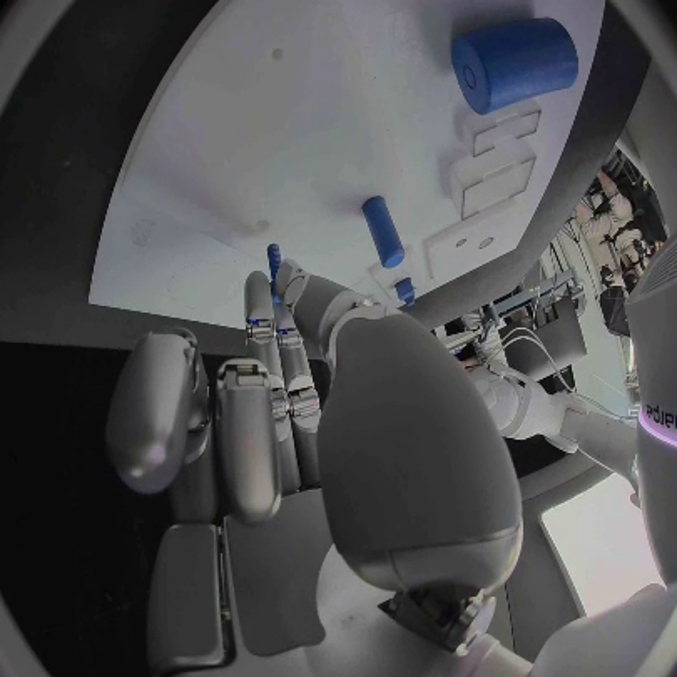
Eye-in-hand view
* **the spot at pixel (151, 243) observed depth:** 11cm
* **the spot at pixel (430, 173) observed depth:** 14cm
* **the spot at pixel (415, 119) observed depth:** 10cm
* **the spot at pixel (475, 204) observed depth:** 15cm
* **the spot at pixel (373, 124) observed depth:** 10cm
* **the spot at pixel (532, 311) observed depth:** 117cm
